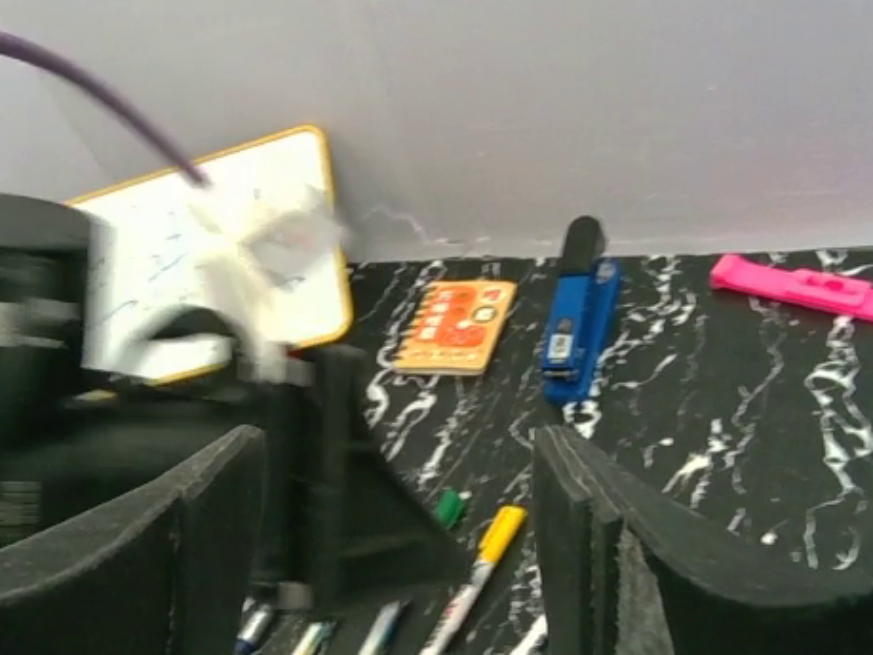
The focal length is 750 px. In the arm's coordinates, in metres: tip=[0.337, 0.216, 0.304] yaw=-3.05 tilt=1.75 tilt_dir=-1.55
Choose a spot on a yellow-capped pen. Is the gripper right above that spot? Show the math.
Yellow-capped pen: pixel (506, 524)
Spot straight below the gripper: below the image
Gap right in the image ≈ -0.037 m
Gap up in the image ≈ 0.185 m
Image right, in the arm's axes = (cos(yaw), sin(yaw)) = (cos(-3.05), sin(-3.05)) = (-0.996, -0.091)
Image up, in the arm's axes = (-sin(yaw), cos(yaw)) = (0.091, -0.996)
Move = gap right × image right + gap up × image up = -0.037 × (-0.996, -0.091) + 0.185 × (0.091, -0.996) = (0.054, -0.181) m
Goal = tip + move = (0.337, 0.216) + (0.054, -0.181) = (0.391, 0.035) m
Distance to move = √(0.054² + (-0.181)²) = 0.189 m
Lined up (within 0.02 m)? 0.189 ≥ 0.02, so no
